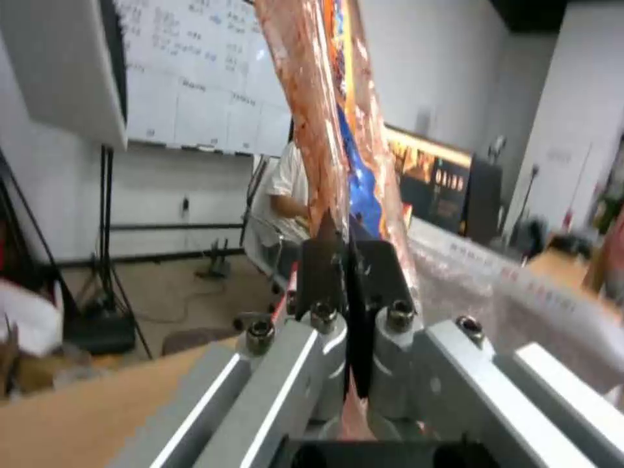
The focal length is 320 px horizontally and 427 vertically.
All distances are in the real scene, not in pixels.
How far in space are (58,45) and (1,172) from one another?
116.6 centimetres

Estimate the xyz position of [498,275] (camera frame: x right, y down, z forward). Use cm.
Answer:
(23.2, 3.7, 39.1)

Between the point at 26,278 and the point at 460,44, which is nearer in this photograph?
the point at 26,278

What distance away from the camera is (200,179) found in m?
2.87

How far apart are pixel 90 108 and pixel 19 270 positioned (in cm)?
116.5

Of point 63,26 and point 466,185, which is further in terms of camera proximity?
point 466,185

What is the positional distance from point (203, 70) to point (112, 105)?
1.43 metres

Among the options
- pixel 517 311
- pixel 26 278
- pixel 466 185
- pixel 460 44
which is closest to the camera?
pixel 517 311

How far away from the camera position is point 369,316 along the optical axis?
0.329 feet

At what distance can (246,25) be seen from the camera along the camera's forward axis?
263.8 centimetres

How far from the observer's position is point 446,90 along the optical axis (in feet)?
14.64

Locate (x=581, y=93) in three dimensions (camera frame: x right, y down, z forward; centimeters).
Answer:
(335.8, -132.8, 389.2)

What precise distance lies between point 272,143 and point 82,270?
5.874 feet

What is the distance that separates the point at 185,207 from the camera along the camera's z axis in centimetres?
284.7

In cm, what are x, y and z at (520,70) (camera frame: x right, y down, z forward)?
(320.7, -190.3, 481.0)

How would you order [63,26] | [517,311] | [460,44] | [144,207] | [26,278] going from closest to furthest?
[517,311], [63,26], [26,278], [144,207], [460,44]

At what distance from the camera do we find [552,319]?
34.1 centimetres

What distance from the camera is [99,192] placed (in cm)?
232.8

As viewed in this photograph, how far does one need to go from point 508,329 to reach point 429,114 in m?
4.45

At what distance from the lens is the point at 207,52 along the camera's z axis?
2.49 m

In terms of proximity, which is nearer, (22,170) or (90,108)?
(90,108)

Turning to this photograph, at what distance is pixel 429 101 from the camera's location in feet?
14.06

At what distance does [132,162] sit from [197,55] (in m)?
0.81
